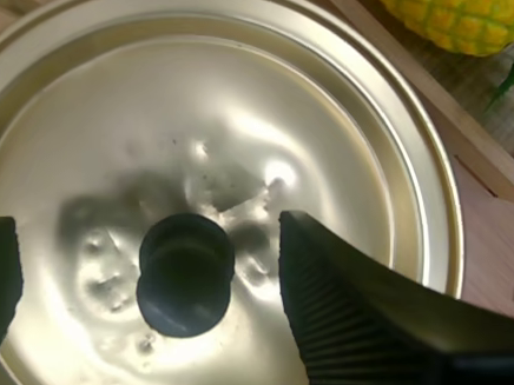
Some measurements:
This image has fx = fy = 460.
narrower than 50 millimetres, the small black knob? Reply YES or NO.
YES
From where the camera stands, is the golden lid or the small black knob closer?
the small black knob
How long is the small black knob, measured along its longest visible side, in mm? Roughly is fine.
about 34 millimetres
